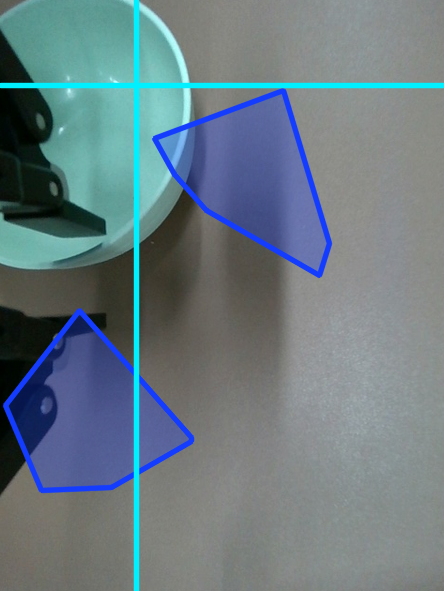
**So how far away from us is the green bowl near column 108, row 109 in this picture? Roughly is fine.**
Around 213 millimeters.

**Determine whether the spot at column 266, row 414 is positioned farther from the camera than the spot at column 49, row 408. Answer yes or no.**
Yes.

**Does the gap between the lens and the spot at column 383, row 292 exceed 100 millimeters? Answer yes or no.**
Yes.

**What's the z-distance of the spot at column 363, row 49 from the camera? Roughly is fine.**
Around 193 millimeters.

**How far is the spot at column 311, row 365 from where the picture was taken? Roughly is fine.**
Around 181 millimeters.

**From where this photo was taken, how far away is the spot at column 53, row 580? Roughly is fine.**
Around 198 millimeters.

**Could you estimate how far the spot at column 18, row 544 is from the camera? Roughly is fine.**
Around 205 millimeters.

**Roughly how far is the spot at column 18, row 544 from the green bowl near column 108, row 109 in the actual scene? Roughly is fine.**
Around 258 millimeters.

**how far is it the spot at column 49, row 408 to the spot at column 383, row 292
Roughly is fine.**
Around 153 millimeters.

